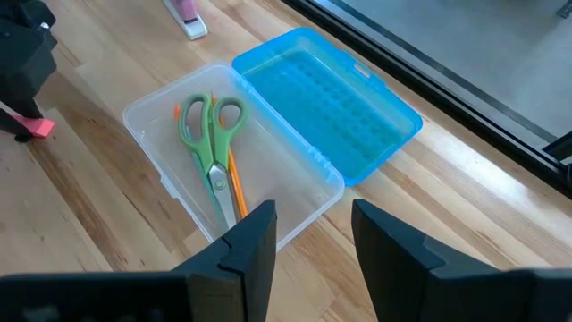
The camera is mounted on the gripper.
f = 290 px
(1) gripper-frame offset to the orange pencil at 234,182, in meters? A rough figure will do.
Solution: left: 0.07 meters, down: 0.07 meters and forward: 0.18 meters
